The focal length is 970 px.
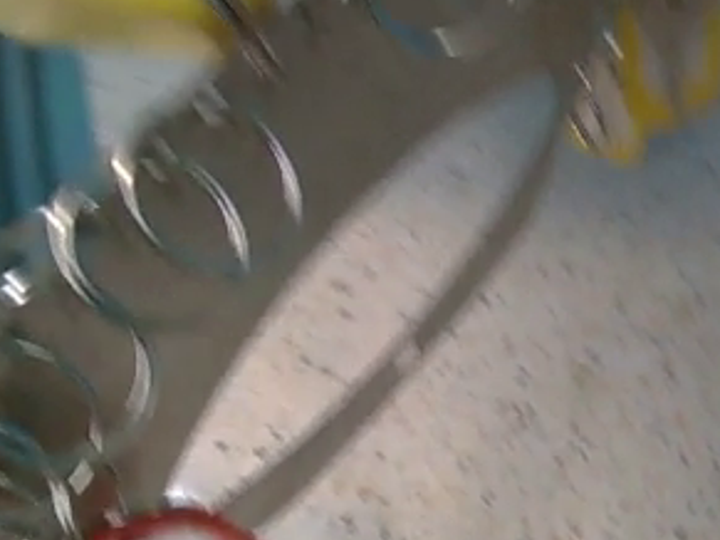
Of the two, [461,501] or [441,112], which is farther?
[461,501]

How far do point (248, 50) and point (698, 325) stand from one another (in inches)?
7.45

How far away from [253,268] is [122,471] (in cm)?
3.2

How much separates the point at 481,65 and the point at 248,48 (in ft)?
0.12

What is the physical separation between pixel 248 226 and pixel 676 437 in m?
0.17

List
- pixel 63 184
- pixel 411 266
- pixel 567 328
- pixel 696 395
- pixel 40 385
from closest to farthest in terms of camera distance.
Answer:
pixel 40 385
pixel 696 395
pixel 567 328
pixel 411 266
pixel 63 184

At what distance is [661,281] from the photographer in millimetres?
282

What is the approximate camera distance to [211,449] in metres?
0.29

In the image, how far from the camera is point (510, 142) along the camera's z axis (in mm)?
321

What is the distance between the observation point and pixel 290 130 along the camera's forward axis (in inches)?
5.14

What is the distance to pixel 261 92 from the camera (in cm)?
12.8

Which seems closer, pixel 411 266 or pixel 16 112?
pixel 411 266

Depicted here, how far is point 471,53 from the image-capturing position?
14.2 cm

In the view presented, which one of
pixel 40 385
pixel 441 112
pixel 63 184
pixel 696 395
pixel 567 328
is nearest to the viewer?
pixel 40 385

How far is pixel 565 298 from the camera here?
0.944 feet

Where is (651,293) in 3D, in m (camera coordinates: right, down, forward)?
(0.087, 0.007, 0.281)

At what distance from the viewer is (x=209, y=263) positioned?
128 millimetres

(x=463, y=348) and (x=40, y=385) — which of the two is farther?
(x=463, y=348)

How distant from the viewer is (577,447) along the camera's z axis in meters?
0.26

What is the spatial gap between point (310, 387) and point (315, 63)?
17.7 centimetres

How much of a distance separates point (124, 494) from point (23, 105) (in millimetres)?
286

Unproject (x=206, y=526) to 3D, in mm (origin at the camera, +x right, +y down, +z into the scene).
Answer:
(-21, 36, 138)

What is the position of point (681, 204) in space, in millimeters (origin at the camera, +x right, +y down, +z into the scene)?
(100, -21, 293)
